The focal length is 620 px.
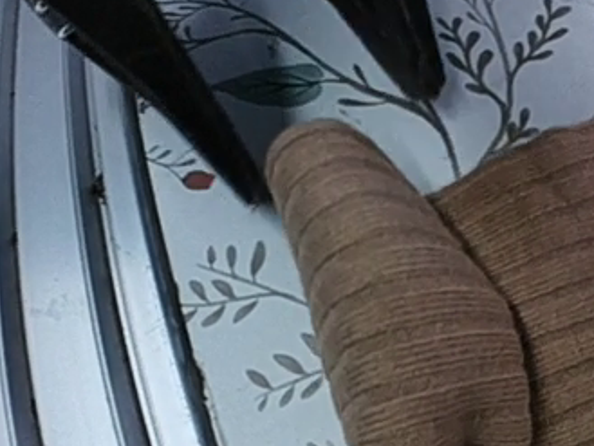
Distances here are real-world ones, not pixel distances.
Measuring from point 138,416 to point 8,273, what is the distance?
59 millimetres

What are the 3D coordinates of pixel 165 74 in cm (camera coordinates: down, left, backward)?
(-2.7, 2.5, -10.9)

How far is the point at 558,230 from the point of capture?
10.7 cm

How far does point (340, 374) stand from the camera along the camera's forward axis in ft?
0.283

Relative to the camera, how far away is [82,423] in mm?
130

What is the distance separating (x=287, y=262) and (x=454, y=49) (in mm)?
70

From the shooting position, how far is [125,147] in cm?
16.4

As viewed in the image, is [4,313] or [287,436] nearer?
[287,436]

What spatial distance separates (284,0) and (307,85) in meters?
0.037

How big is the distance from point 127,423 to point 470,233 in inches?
3.28

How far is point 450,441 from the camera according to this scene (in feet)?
0.262

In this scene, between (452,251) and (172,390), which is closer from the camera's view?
(452,251)

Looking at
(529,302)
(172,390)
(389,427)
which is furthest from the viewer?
(172,390)

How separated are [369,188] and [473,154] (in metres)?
0.048

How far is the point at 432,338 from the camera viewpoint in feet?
0.270

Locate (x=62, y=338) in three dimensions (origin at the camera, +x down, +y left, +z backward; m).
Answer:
(0.028, 0.057, -0.141)

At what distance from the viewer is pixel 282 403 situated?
120mm

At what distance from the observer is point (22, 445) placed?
13.2cm

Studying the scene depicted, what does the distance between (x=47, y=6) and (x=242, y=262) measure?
0.225 feet

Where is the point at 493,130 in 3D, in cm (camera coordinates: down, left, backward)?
(-2.1, -4.5, -13.6)

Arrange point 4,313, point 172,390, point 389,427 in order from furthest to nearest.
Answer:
point 4,313, point 172,390, point 389,427

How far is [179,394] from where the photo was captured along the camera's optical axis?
12.7cm

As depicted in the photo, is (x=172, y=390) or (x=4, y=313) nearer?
(x=172, y=390)
